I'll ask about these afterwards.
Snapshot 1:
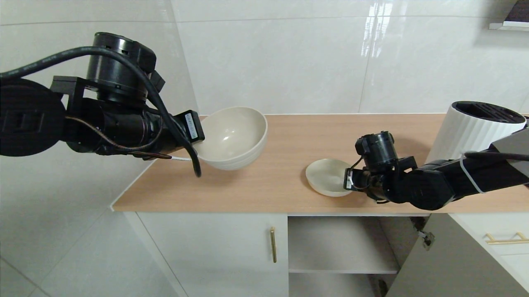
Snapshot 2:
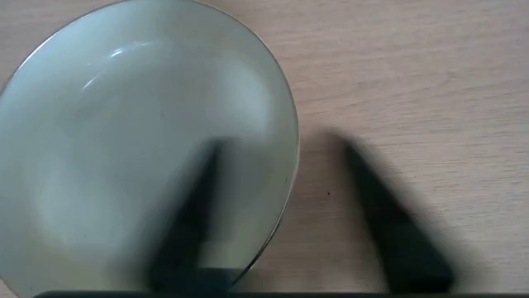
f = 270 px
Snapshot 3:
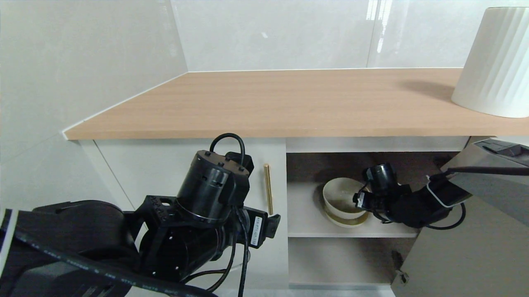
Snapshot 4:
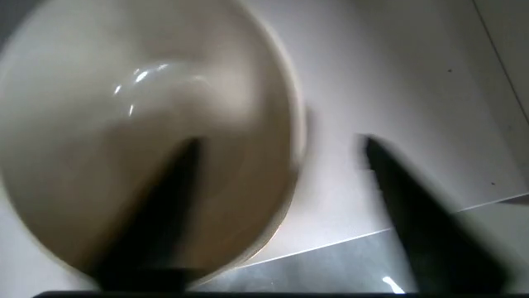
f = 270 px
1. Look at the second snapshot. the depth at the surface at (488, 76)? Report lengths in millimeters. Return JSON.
{"result_mm": 113}
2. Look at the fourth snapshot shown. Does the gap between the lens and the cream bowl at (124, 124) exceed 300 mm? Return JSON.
{"result": false}
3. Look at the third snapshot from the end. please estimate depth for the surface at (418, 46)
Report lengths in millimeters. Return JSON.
{"result_mm": 120}
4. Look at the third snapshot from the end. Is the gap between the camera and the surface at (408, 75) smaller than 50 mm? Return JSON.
{"result": false}
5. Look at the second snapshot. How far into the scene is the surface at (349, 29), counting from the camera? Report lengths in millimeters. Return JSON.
{"result_mm": 126}
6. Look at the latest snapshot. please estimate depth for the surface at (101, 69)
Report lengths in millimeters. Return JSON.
{"result_mm": 165}
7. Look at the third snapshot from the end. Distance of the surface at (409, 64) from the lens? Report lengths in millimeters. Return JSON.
{"result_mm": 118}
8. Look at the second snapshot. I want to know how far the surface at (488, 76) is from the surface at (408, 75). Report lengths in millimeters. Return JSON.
{"result_mm": 32}
